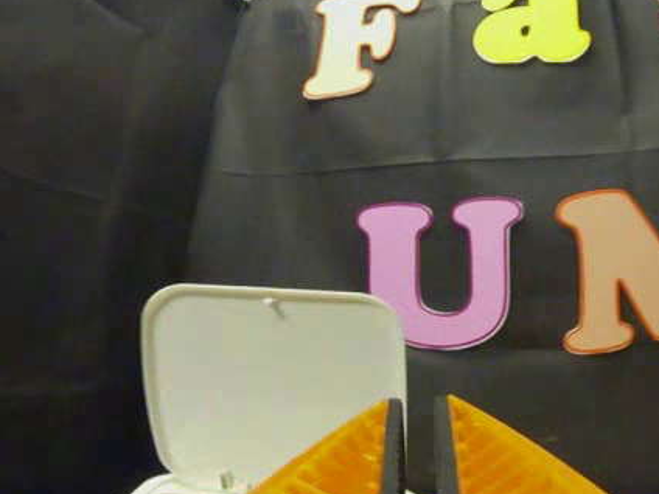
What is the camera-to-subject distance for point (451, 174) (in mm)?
851

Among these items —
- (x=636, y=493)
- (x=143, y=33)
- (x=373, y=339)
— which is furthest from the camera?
(x=143, y=33)

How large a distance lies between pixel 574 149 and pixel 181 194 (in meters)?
0.78

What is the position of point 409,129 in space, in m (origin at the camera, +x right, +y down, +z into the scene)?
(0.151, -0.253, 0.902)

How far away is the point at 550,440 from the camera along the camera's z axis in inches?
29.40

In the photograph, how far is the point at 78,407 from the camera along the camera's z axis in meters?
0.75

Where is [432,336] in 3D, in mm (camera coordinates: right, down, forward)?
(180, 187, 866)

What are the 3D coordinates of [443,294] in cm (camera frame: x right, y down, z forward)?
(19.9, 9.9, 85.8)

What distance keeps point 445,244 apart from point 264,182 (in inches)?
16.29

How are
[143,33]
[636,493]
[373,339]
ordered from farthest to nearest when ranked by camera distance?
[143,33] → [636,493] → [373,339]

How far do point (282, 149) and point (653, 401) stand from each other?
0.91 m

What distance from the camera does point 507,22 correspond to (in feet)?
2.62

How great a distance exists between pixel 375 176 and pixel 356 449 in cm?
83.5

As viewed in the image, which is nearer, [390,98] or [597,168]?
[597,168]

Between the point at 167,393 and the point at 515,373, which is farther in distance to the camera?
the point at 515,373

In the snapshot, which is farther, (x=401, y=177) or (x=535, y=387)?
(x=401, y=177)

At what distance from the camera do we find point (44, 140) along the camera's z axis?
670 millimetres

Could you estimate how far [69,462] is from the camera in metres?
0.70

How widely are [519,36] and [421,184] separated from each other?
1.224 feet

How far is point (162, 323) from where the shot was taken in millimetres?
354

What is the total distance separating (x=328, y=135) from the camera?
3.249ft

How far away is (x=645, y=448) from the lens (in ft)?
2.14

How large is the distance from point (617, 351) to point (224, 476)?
0.64 m
